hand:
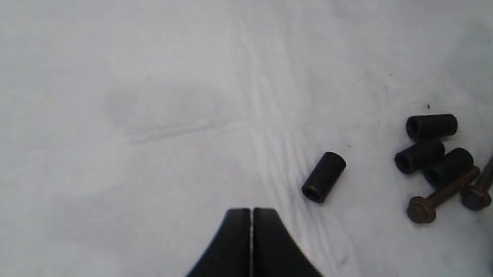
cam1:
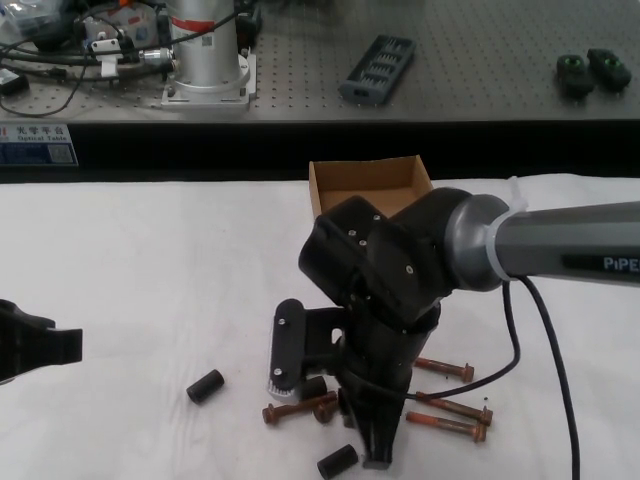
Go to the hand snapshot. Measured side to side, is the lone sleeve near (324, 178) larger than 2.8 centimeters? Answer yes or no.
no
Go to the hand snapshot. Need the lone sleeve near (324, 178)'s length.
Probably 3.6 centimeters.
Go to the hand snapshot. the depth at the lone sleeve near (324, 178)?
It's about 28.5 centimeters away.
